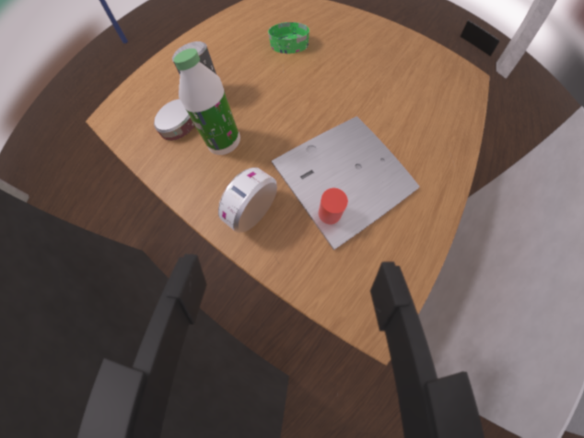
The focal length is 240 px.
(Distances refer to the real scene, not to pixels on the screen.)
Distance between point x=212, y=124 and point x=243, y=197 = 0.131m
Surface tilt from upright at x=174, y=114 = 90°
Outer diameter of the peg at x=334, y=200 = 0.034m
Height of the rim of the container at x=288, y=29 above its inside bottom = 0.036m
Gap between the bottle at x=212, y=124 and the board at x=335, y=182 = 0.072m
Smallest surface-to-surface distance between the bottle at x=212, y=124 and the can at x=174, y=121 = 0.043m
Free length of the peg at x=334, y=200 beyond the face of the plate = 0.049m
